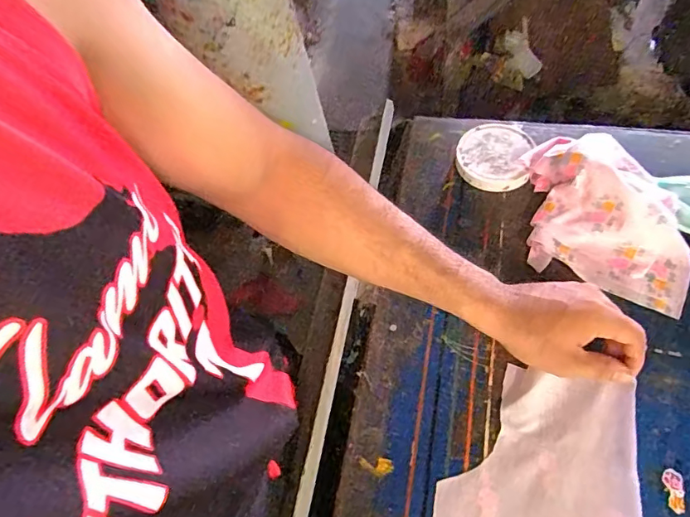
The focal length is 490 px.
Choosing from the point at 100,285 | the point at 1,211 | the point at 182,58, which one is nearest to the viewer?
the point at 1,211

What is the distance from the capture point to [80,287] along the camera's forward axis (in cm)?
20.7

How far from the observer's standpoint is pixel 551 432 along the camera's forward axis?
16.28 inches

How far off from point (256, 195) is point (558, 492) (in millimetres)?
351

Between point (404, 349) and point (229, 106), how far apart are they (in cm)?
27.6

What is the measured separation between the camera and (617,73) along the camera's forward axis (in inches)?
72.13

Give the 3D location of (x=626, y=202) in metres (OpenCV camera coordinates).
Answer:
(0.283, -0.056, 0.461)

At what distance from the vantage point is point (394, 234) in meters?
0.413

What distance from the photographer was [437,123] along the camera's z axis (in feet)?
2.048

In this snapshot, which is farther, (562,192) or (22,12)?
(562,192)

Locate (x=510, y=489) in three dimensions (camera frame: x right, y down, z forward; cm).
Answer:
(14.3, 19.8, 40.1)

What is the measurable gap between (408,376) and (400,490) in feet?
0.333

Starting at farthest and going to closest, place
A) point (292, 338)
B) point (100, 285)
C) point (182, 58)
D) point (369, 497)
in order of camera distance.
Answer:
point (292, 338), point (369, 497), point (182, 58), point (100, 285)

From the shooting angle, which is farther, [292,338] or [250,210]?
[292,338]

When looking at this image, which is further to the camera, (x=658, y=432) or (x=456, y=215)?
(x=456, y=215)

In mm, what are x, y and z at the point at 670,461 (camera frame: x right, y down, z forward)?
(284, 177, 394)

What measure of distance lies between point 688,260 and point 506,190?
20.3 cm

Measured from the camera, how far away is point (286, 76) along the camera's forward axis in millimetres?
483

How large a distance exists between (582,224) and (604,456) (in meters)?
0.230

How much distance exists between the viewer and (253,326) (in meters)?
0.475

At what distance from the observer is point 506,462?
410 mm

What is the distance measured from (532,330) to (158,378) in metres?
0.290

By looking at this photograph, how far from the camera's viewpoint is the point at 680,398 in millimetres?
415
